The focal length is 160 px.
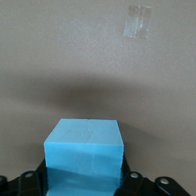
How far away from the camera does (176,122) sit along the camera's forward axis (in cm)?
17.1

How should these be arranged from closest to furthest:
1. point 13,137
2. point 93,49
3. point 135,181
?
point 135,181, point 93,49, point 13,137

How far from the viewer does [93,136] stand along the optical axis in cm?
13.4

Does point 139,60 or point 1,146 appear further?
point 1,146

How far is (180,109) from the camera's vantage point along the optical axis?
0.168 meters

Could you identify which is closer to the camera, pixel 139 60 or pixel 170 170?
pixel 139 60

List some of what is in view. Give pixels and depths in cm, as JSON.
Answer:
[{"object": "block", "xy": [84, 152], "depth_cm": 12.3}]

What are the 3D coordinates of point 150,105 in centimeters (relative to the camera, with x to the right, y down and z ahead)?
(5.5, 0.8, 16.7)

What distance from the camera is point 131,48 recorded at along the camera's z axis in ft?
0.507

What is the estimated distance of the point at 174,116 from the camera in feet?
0.557

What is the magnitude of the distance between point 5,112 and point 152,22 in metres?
0.176

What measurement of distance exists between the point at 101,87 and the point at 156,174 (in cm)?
12.3

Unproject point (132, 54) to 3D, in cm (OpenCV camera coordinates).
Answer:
(3.3, -4.2, 15.6)

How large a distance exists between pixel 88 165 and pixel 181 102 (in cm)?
11.5

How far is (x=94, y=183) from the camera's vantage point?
0.423 ft

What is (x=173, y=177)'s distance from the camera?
0.187 meters

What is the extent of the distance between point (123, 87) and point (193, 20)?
89mm

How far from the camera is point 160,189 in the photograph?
9.9cm
